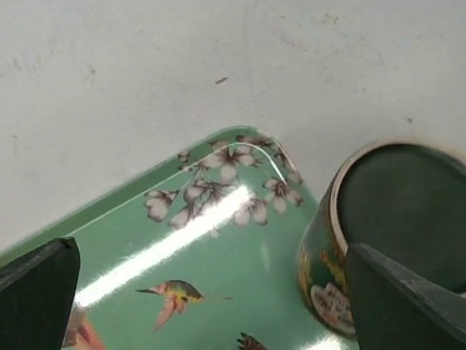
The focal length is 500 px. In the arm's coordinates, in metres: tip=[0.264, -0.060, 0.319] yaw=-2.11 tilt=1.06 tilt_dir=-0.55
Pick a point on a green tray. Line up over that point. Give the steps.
Green tray: pixel (178, 222)
Where the gripper would land: (217, 274)
Offset right in the picture ≈ -0.035 m
Offset up in the picture ≈ 0.047 m
Picture right, in the arm's axes = (cos(yaw), sin(yaw)) = (cos(-2.11), sin(-2.11)) = (-0.513, -0.858)
Picture up, in the arm's axes = (-sin(yaw), cos(yaw)) = (0.858, -0.513)
Move = offset right * picture right + offset up * picture up = -0.035 * (-0.513, -0.858) + 0.047 * (0.858, -0.513) = (0.058, 0.006) m
Target = tip + move = (0.264, -0.060) + (0.058, 0.006) = (0.322, -0.054) m
Distance to move = sqrt(0.058^2 + 0.006^2) = 0.058 m
Lined up before moving (within 0.02 m)? 0.058 >= 0.02, so no
